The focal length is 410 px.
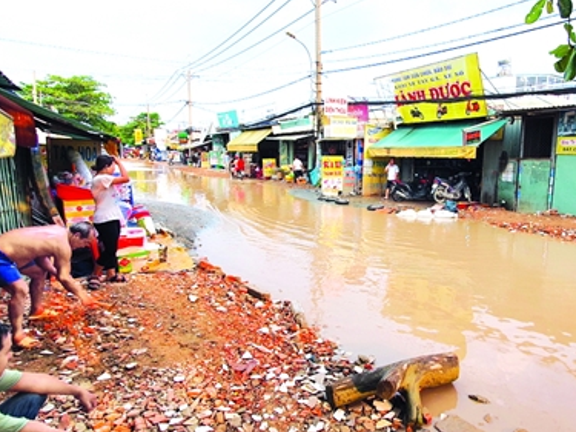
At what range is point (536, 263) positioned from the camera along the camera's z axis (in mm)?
7282

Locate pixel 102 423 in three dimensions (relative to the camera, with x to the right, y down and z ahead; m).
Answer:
(-1.14, 1.32, 3.01)

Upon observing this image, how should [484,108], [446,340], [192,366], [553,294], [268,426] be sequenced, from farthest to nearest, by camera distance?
[484,108] → [553,294] → [446,340] → [192,366] → [268,426]

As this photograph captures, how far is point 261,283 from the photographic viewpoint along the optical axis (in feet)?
22.6

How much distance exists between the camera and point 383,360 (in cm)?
412

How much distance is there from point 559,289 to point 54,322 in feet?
21.4

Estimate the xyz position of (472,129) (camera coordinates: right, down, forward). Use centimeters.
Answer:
(633, -295, 1315)

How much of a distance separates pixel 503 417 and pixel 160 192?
19.2 metres

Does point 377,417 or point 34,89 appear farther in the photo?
point 34,89

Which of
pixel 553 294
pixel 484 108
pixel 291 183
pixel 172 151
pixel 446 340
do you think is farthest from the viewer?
pixel 172 151

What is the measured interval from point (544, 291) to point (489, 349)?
95.7 inches

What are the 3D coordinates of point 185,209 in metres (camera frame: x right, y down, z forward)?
(-3.32, -0.25, 15.06)

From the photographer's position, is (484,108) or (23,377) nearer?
(23,377)

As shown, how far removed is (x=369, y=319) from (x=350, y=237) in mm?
5076

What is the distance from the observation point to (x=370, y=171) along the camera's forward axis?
1850cm

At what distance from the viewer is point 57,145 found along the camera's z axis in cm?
1284

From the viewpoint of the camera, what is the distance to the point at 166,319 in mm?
4701

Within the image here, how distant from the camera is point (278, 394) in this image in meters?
3.34

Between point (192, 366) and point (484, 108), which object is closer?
point (192, 366)

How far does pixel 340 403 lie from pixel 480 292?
3.76 meters

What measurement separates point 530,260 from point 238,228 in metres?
7.45

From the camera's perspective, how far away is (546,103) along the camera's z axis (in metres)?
12.8

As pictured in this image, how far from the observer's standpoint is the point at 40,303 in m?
4.74
